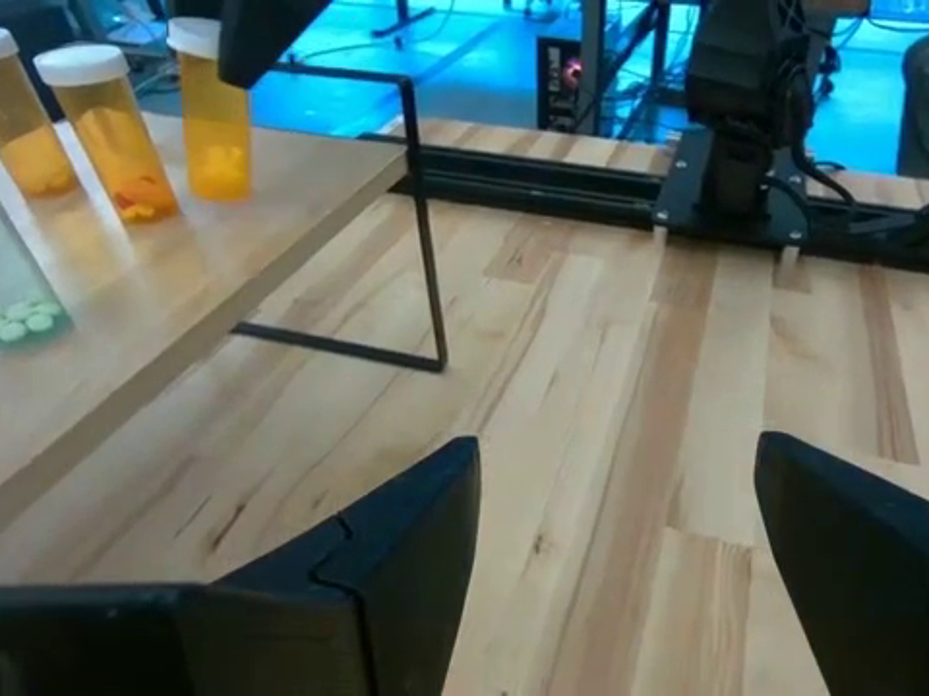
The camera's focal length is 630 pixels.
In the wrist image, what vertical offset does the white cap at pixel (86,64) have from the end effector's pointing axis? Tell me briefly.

Around 7.6 centimetres up, I think.

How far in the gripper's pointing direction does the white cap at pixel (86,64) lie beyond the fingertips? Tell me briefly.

Something like 13.9 centimetres.

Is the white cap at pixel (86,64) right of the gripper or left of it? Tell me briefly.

left

